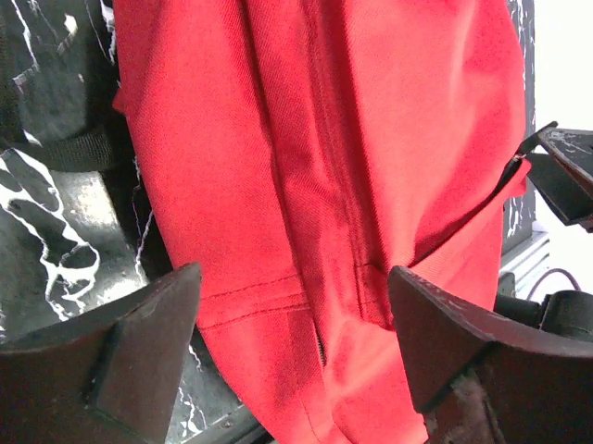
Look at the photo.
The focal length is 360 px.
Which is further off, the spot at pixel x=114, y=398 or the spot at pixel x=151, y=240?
spot at pixel x=151, y=240

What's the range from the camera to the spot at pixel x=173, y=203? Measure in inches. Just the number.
6.8

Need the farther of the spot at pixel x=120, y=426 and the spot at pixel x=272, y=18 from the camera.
spot at pixel x=272, y=18

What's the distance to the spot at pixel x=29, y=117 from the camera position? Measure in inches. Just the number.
6.9

